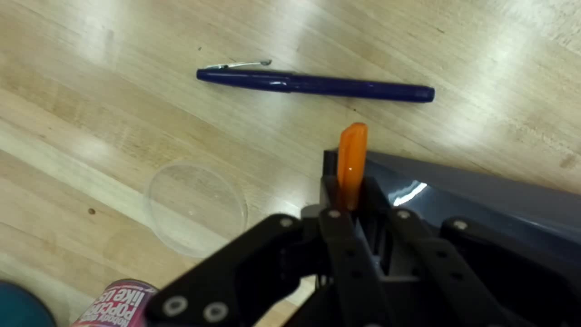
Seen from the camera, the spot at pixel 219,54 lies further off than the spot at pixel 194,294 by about 12.3 centimetres.
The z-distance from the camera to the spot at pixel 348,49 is 19.4 centimetres.
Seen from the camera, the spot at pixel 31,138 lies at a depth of 25.7 centimetres.
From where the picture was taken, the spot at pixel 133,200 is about 26.0 centimetres away.
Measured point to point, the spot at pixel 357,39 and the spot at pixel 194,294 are 16.2 centimetres apart.
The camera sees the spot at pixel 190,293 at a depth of 8.5 centimetres.
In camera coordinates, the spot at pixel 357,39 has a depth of 19.1 centimetres.
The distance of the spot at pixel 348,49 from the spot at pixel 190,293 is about 15.9 centimetres.
